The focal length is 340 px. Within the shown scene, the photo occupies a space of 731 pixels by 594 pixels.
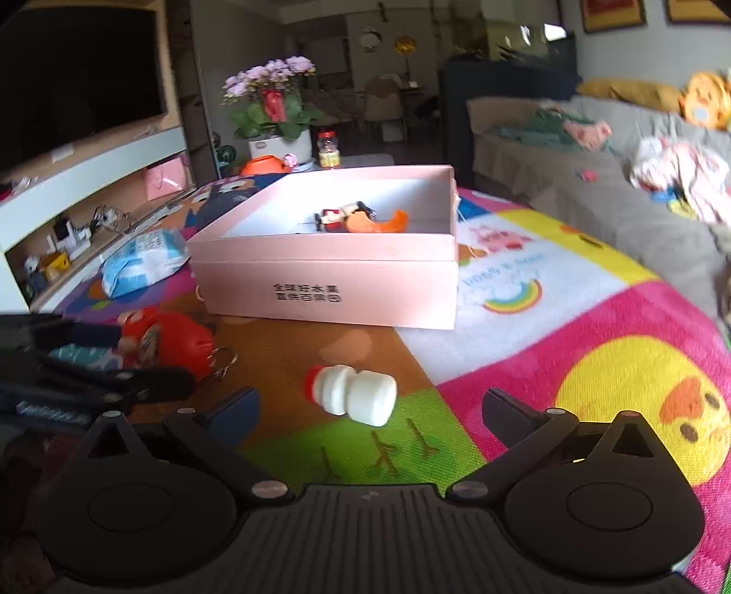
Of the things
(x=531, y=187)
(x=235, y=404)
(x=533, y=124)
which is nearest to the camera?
(x=235, y=404)

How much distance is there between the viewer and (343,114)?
3.839 metres

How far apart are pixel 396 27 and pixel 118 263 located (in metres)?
5.701

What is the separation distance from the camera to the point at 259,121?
3.705 ft

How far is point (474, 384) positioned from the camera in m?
0.181

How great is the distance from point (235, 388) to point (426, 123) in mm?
4200

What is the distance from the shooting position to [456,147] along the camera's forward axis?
6.329 feet

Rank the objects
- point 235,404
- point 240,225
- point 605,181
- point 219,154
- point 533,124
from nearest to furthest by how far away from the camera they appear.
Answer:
point 235,404 < point 240,225 < point 605,181 < point 533,124 < point 219,154

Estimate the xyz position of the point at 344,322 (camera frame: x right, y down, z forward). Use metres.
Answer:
(-0.017, 0.009, 0.235)

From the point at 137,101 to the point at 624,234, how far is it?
264.7cm

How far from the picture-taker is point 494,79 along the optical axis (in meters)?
1.635

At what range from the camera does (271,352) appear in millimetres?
221

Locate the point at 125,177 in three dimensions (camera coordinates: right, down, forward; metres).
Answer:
(-1.672, -0.905, 1.759)

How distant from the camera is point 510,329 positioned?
211 millimetres

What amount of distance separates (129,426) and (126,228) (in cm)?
211.7

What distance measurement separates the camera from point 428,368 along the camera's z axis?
19.6 cm

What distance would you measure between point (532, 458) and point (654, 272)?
0.604 meters

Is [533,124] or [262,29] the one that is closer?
[533,124]

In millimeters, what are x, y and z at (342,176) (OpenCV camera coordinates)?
(-30, -149, 359)

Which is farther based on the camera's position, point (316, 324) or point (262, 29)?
point (262, 29)

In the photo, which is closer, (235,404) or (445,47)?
(235,404)

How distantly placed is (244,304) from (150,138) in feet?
7.610

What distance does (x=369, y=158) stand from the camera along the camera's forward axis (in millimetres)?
1298
